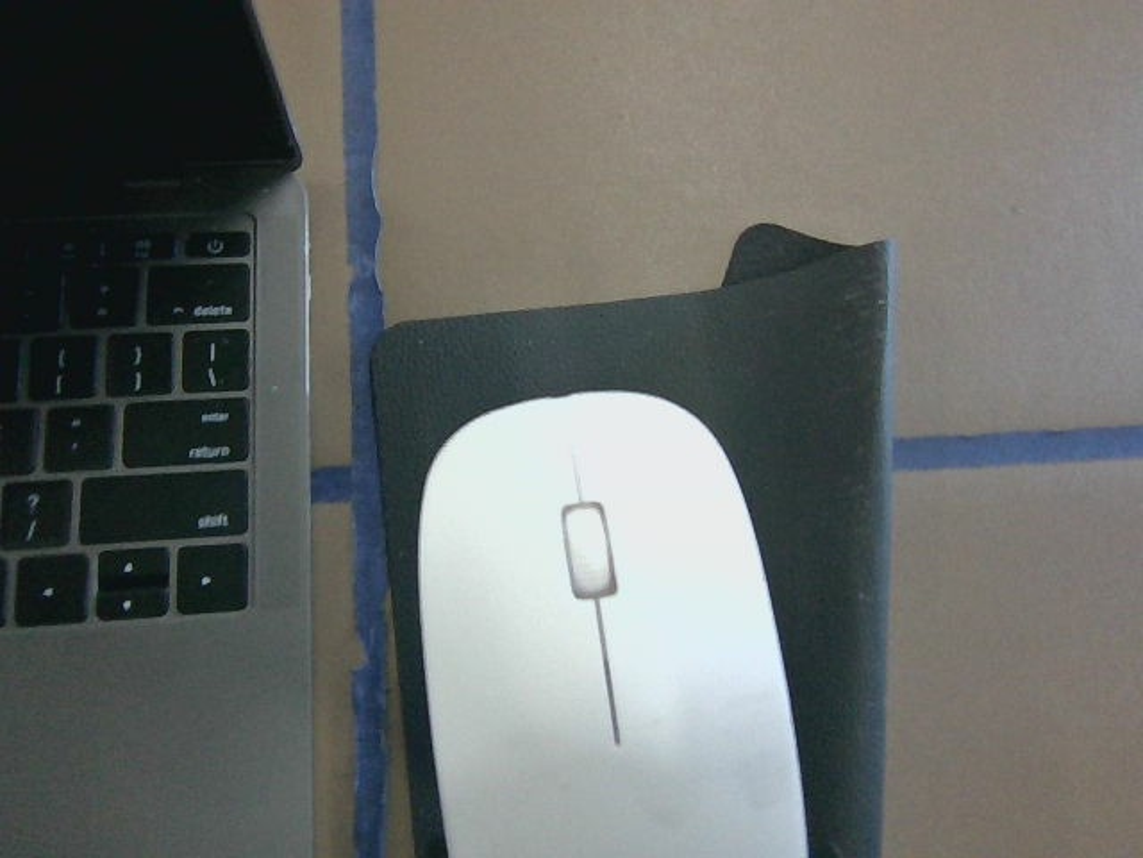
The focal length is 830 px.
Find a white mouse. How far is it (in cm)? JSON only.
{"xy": [604, 678], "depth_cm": 15.8}
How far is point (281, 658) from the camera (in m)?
0.20
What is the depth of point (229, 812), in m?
0.20
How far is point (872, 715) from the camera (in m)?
0.22
